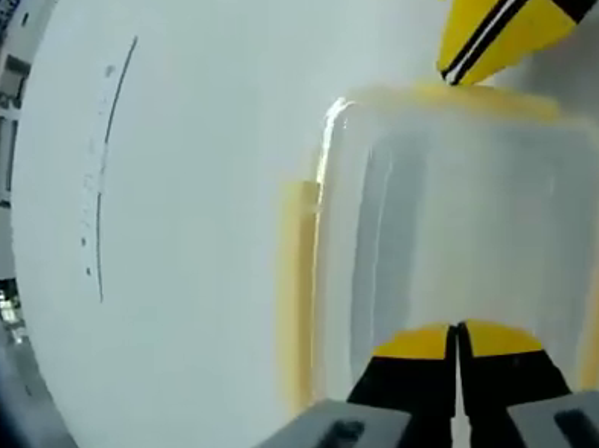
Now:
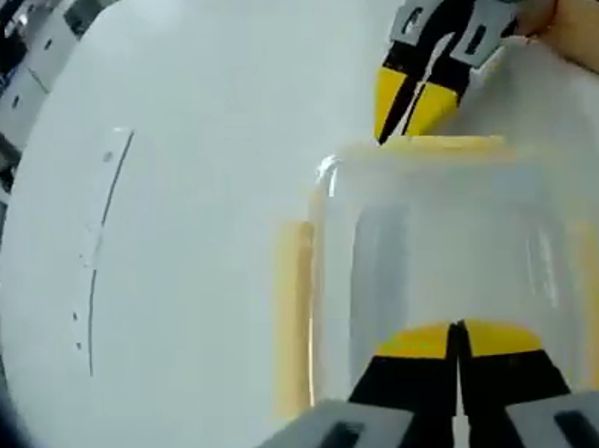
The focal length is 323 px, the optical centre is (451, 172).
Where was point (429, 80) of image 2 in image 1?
moved
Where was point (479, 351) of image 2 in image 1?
on the gripper
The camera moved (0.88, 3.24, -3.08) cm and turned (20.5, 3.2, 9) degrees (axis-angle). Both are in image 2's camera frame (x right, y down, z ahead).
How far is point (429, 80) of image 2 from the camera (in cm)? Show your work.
Match in image 1: it moved, so can't triangulate
Estimated depth ≈ 20.1 cm
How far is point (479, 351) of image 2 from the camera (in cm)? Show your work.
Match in image 1: it moves with the camera, so can't triangulate
Estimated depth ≈ 8.2 cm
